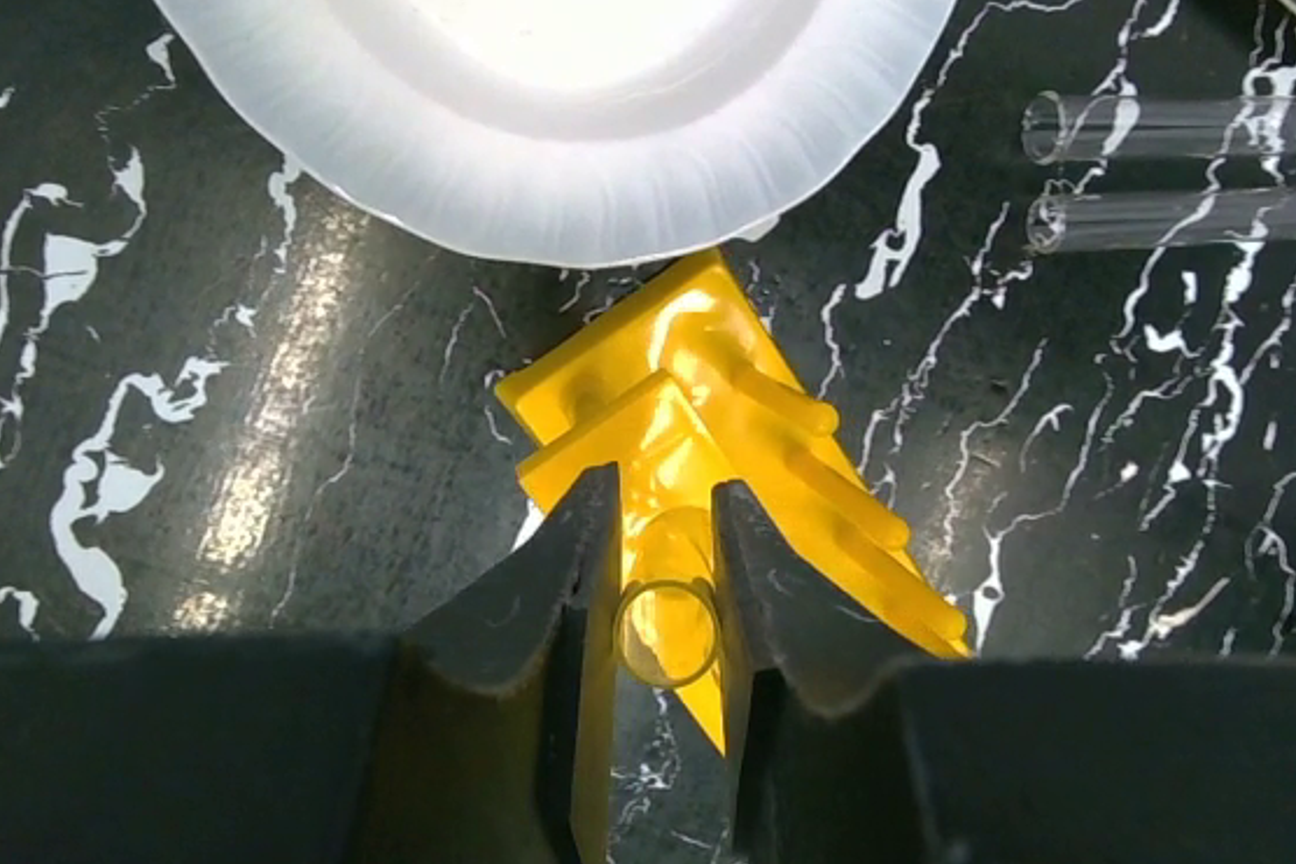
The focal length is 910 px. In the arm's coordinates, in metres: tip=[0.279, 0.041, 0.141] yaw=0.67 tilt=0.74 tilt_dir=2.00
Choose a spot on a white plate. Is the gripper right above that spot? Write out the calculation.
White plate: pixel (576, 36)
Spot straight below the gripper: (637, 442)
Offset right in the image ≈ -0.004 m
Offset up in the image ≈ 0.095 m
Image right, in the arm's axes = (cos(yaw), sin(yaw)) = (cos(0.67), sin(0.67)) = (0.784, 0.621)
Image up, in the arm's axes = (-sin(yaw), cos(yaw)) = (-0.621, 0.784)
Move = offset right * image right + offset up * image up = -0.004 * (0.784, 0.621) + 0.095 * (-0.621, 0.784) = (-0.062, 0.072) m
Target = tip + move = (0.279, 0.041) + (-0.062, 0.072) = (0.217, 0.113) m
Distance to move = sqrt((-0.062)^2 + 0.072^2) = 0.095 m
Lined up (within 0.02 m)? 0.095 >= 0.02, so no
